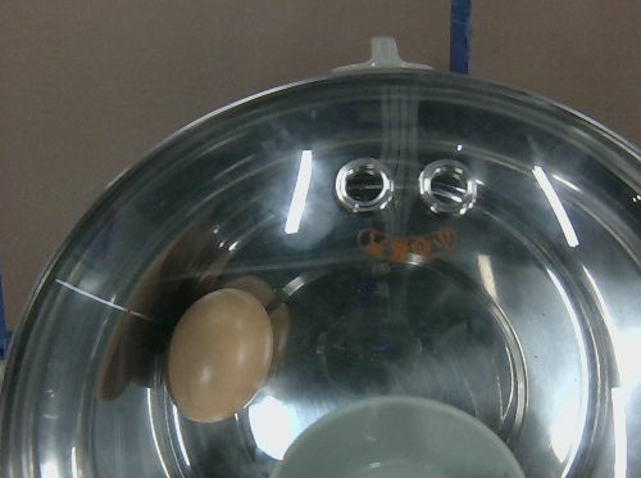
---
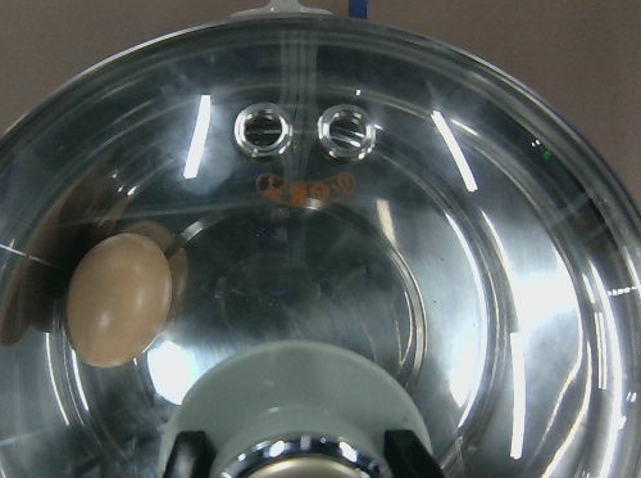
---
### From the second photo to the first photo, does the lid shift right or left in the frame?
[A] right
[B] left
A

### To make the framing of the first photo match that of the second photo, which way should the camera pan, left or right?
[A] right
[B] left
A

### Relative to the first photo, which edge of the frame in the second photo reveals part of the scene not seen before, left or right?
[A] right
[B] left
A

